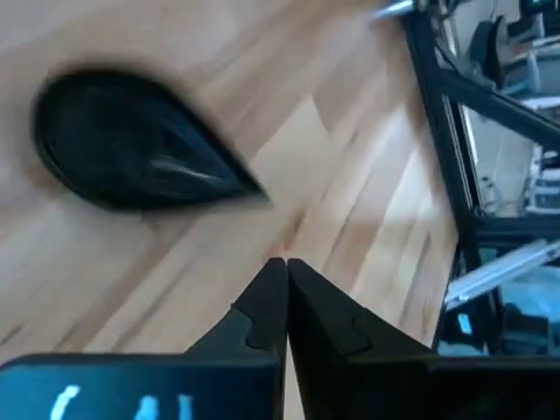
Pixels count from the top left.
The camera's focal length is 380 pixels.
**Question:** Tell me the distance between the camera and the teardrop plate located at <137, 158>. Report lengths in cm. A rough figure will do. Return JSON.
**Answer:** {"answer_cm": 14}

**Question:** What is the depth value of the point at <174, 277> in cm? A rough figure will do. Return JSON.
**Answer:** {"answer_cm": 15}

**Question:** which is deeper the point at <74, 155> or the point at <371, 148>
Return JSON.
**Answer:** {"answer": "point at <371, 148>"}

